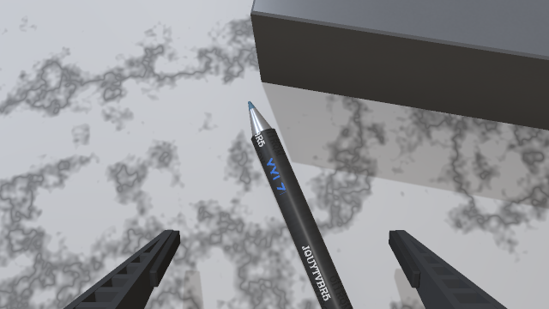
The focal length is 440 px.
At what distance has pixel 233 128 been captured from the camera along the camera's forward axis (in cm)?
19.0

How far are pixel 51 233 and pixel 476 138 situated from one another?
17.9 cm

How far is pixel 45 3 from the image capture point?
0.209 metres

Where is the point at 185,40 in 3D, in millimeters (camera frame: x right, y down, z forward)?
(-40, -51, 201)

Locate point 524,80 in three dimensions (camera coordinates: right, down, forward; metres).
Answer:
(0.084, -0.025, 0.148)

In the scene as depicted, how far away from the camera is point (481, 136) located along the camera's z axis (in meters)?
0.185

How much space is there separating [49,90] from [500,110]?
0.624 ft

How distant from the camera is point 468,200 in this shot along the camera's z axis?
17.8 centimetres

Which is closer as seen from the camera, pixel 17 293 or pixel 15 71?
pixel 17 293

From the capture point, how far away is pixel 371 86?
17.6 centimetres

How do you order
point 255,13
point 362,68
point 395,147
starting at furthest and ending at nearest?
point 395,147, point 362,68, point 255,13

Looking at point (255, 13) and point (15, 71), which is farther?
point (15, 71)

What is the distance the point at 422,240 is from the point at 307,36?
0.299 ft

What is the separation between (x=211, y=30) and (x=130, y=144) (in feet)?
0.206

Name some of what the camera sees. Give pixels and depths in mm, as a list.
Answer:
- pen (297, 215): 168 mm

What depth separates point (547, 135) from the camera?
0.602ft

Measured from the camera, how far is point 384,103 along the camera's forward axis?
0.190 m

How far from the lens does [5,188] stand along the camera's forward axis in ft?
0.612
